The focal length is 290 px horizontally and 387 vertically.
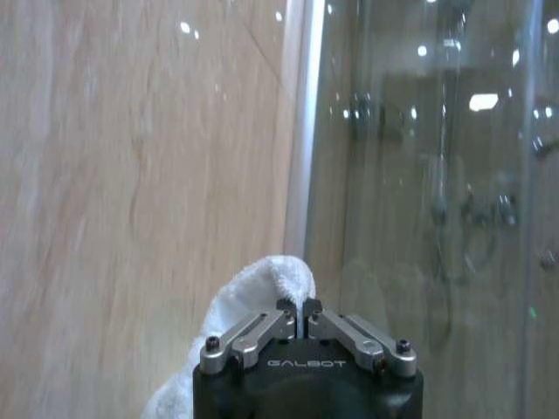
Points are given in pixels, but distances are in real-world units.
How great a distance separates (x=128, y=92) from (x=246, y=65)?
17.5 centimetres

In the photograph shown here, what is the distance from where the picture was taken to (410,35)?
0.537 metres

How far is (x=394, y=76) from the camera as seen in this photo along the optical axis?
540 millimetres

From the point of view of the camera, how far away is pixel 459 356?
0.454 metres

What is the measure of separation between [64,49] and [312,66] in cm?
46.6

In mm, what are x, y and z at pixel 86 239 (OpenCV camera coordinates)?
(-128, 13, 185)

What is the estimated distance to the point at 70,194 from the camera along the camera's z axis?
17.4cm

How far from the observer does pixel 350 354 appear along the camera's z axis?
0.419 feet

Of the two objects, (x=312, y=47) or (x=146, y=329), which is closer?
(x=146, y=329)

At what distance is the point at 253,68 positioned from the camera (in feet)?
1.204

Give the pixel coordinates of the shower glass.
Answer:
(436, 174)

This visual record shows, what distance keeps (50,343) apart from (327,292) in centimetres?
43.5

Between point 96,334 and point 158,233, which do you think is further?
point 158,233

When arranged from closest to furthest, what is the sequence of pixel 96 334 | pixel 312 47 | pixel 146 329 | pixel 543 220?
pixel 96 334, pixel 146 329, pixel 543 220, pixel 312 47

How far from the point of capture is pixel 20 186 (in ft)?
0.495

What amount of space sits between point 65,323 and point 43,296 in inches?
0.78

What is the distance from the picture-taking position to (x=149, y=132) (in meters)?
0.224

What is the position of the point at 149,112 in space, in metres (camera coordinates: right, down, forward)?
(-0.104, -0.059, 0.223)
